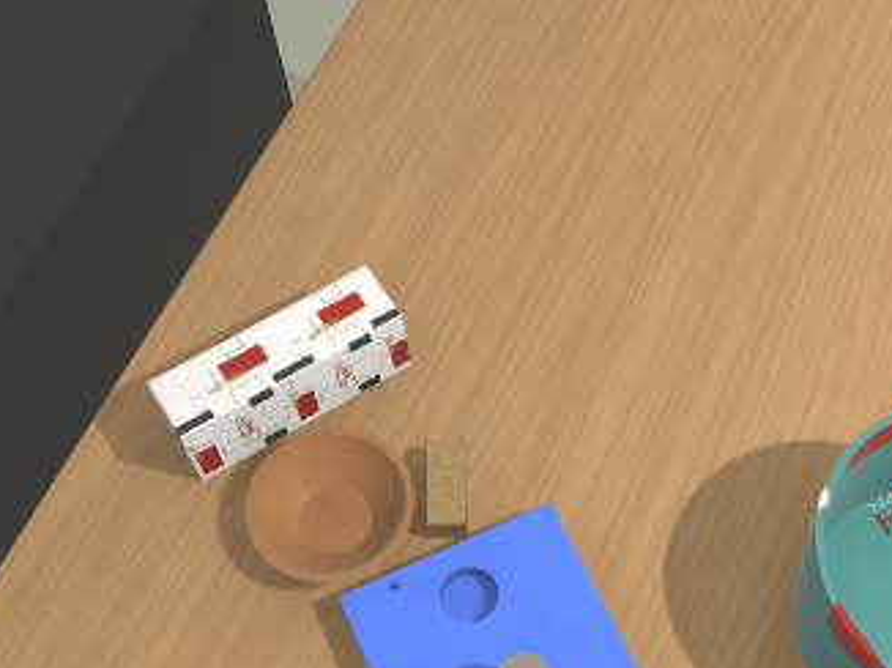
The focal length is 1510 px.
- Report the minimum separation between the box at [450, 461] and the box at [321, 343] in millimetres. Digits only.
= 57
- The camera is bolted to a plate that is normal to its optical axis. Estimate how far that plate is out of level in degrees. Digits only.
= 31
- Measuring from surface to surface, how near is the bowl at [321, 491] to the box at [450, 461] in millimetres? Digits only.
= 7
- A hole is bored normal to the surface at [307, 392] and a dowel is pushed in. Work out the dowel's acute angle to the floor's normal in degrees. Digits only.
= 90
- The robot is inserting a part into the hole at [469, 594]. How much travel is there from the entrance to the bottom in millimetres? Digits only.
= 11
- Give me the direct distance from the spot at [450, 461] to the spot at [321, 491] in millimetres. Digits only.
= 77
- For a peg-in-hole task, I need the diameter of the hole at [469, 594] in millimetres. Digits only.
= 32
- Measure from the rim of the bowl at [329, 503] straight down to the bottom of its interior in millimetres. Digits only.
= 23
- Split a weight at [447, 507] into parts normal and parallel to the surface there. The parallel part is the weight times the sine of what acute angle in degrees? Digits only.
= 1
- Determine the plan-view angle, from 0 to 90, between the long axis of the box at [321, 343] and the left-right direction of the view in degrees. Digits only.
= 31
